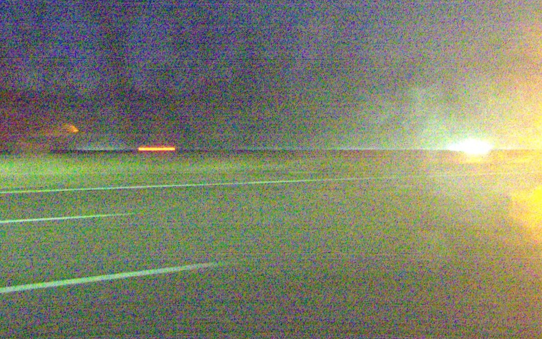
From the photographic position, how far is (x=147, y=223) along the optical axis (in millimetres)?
8005

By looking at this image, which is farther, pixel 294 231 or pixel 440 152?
pixel 440 152

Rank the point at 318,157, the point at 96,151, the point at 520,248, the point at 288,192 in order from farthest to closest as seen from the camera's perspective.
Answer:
1. the point at 318,157
2. the point at 96,151
3. the point at 288,192
4. the point at 520,248

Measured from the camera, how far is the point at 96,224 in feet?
25.6

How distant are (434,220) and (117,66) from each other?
59.9m

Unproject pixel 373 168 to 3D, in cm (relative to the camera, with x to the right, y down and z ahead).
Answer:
(352, -4, 1815)

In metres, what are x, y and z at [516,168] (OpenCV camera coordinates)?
(9.69, -0.07, 20.69)

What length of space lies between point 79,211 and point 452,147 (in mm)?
15493

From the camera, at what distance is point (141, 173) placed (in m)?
14.0

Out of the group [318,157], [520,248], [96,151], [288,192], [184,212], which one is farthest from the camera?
[318,157]

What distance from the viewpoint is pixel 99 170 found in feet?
44.4

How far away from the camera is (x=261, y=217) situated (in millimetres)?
8718

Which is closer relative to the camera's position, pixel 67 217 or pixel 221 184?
pixel 67 217

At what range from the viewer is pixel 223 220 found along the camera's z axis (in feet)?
27.5

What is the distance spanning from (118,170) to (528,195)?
33.0 ft

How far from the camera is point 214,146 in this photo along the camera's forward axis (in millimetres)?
18324

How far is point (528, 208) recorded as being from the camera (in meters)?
10.1

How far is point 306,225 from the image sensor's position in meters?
8.04

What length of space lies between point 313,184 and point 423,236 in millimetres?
5599

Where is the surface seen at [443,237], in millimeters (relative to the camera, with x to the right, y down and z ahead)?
(2385, 900, 7331)

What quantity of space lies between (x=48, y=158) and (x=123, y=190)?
293cm

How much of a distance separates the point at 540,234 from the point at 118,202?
720 centimetres

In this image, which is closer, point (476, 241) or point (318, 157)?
point (476, 241)
